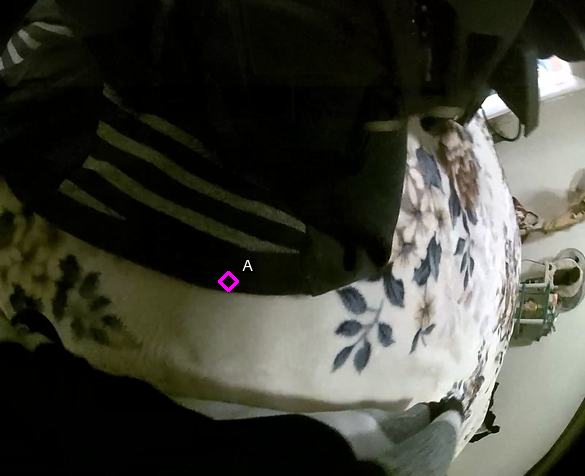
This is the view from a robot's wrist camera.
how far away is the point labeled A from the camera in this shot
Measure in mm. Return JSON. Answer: {"value_mm": 90}
